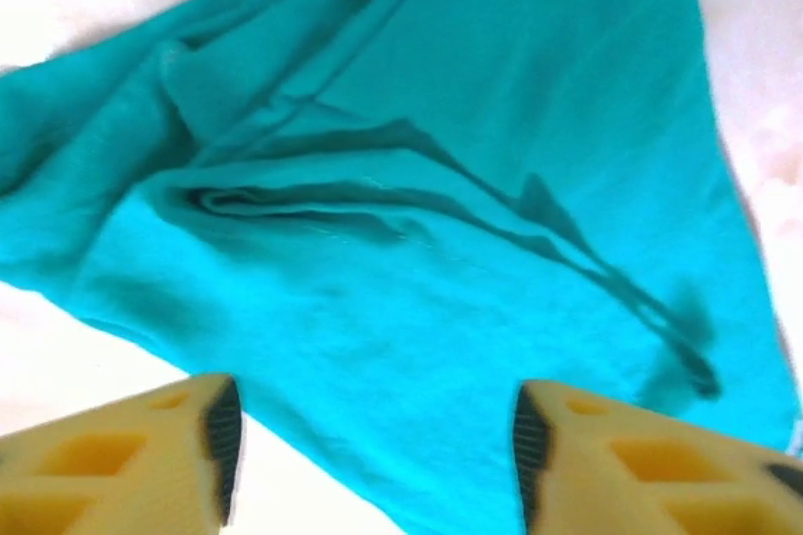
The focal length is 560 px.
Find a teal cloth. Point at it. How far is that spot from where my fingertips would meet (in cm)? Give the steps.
Where the fingertips would meet: pixel (377, 403), depth ≈ 9.4 cm
Teal cloth: pixel (402, 175), depth ≈ 13.6 cm
Ahead = object depth - fingertip depth = 13.6 - 9.4 = 4.2 cm
Right of the fingertips ≈ 0.6 cm
Down from the fingertips ≈ -4.0 cm
Total distance = √(ahead² + right² + down²) = √(4.2² + 0.6² + (-4.0)²) = 5.8 cm
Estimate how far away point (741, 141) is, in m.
0.151
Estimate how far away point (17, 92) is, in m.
0.123
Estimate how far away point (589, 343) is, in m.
0.172
